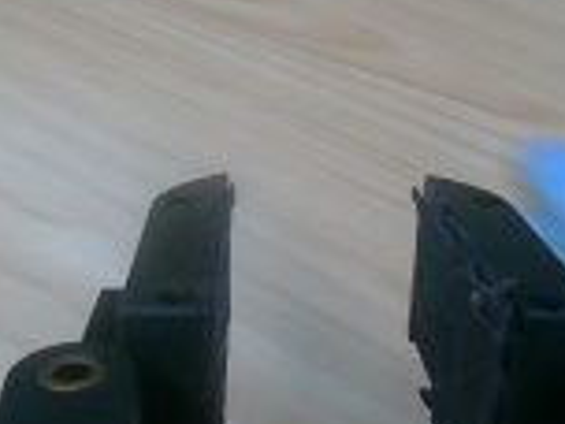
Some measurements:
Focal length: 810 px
Please determine how far apart the surface at (262, 83) and the surface at (98, 76) are.
A: 2.3 cm
B: 15.5 cm
C: 4.3 cm
D: 8.2 cm
C: 4.3 cm

Can you tell how far the surface at (120, 1) is from the camera?
A: 32.3 cm
B: 15.9 cm
C: 22.7 cm
C: 22.7 cm

Please compute the straight-line distance between the surface at (128, 24) and the surface at (57, 206).
A: 2.6 cm
B: 4.0 cm
C: 6.3 cm
C: 6.3 cm

how far away is the surface at (57, 206) from the camera in this shot
A: 18.7 cm
B: 9.4 cm
A: 18.7 cm

